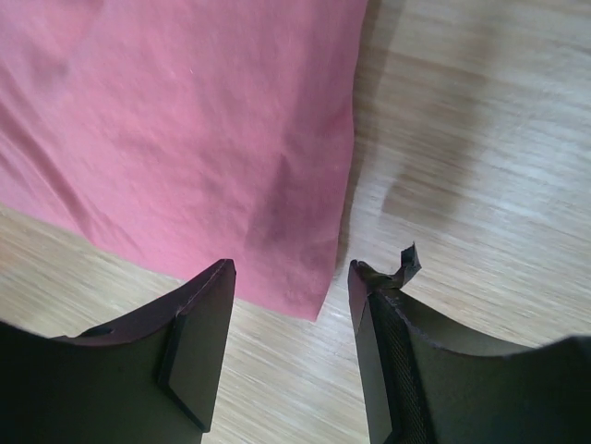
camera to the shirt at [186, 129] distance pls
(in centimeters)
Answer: about 15.1 cm
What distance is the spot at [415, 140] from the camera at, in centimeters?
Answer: about 14.4 cm
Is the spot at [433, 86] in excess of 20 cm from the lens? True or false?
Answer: false
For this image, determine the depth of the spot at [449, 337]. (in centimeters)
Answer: about 7.2 cm
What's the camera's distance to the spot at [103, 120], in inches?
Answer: about 6.5 in
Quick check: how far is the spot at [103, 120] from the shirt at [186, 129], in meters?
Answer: about 0.046 m
